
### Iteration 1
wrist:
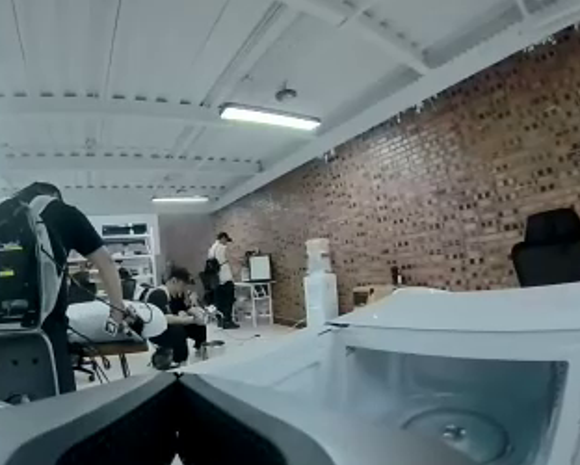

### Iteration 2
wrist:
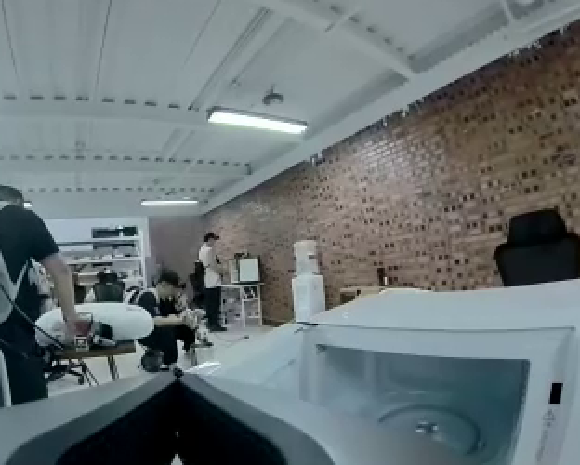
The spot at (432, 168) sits 2.90 m from the camera.
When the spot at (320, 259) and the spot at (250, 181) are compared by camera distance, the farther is the spot at (250, 181).
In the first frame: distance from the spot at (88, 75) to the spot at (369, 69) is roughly 2.91 m
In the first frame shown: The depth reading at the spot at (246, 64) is 2.51 m.
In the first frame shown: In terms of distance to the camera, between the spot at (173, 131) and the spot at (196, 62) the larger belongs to the spot at (173, 131).
